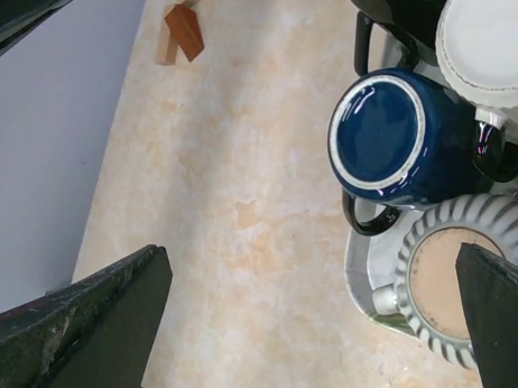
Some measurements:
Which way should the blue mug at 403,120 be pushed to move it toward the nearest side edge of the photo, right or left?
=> right
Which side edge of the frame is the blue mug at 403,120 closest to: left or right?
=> right
